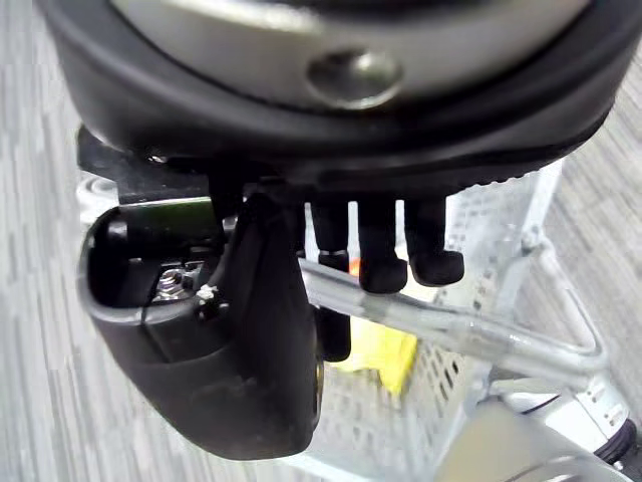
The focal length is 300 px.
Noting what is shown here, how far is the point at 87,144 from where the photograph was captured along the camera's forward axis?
64mm

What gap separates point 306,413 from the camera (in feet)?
0.283

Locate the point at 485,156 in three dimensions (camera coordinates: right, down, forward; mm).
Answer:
(31, -18, 60)

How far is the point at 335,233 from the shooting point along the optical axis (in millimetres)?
129

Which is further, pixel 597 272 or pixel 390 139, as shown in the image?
pixel 597 272

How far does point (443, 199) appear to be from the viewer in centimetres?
11.8

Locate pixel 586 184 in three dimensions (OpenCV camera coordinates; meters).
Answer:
(0.430, -0.102, 0.498)

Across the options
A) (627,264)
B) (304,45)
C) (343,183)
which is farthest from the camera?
(627,264)

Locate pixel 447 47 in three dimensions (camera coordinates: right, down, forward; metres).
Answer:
(0.017, -0.028, 0.042)

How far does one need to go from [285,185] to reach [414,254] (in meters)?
0.073

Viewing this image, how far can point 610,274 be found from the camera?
492mm

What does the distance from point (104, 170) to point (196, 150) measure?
0.023 m

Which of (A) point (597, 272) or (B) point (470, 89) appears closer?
(B) point (470, 89)

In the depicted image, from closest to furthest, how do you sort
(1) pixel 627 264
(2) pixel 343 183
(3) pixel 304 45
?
(3) pixel 304 45
(2) pixel 343 183
(1) pixel 627 264

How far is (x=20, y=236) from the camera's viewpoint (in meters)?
0.864

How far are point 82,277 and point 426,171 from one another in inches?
2.69

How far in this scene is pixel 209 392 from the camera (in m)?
0.060

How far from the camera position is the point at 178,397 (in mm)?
60

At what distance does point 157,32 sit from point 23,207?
1199 millimetres

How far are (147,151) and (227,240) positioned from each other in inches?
0.86

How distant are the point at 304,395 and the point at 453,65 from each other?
82 millimetres

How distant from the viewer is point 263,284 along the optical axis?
6.3 centimetres

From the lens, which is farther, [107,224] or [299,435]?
[299,435]
